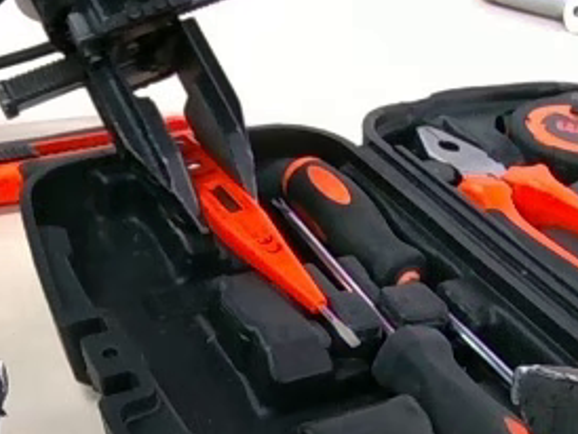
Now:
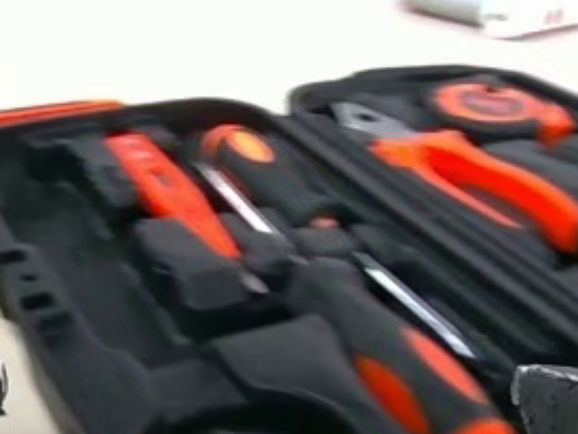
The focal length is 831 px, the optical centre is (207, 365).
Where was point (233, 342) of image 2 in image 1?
[321, 426]
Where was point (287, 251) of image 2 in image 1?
[373, 315]
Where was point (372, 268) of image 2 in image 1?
[463, 338]
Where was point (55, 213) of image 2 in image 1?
[128, 256]
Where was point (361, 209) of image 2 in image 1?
[448, 262]
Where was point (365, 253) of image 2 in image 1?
[455, 319]
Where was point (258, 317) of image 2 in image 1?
[343, 385]
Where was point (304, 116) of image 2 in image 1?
[384, 147]
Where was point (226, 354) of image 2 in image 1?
out of view
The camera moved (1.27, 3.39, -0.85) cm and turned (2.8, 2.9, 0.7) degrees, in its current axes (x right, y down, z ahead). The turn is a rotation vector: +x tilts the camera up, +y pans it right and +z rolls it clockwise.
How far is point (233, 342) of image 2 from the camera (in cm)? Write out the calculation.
In image 1: (321, 426)
Lens distortion: small
Without the rotation = (321, 426) rotated by (-2.8, -2.9, -0.7) degrees = (280, 465)
Disparity in y = 465 - 342 = 123 px
Pixels from centre = 465 - 365 = 100 px
Depth = (focal length * move down - pixels from centre * move ahead) / disparity = (831 * 3.39 - 100 * (-0.85)) / 123 = (2817.09 - (-85)) / 123 = 2902.09 / 123 = 23.6 cm
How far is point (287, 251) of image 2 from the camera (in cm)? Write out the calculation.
In image 1: (373, 315)
Lens distortion: small
Without the rotation = (373, 315) rotated by (-2.8, -2.9, -0.7) degrees = (329, 354)
Disparity in y = 354 - 251 = 103 px
Pixels from centre = 354 - 365 = -11 px
Depth = (focal length * move down - pixels from centre * move ahead) / disparity = (831 * 3.39 - (-11) * (-0.85)) / 103 = (2817.09 - 9.35) / 103 = 2807.74 / 103 = 27.3 cm
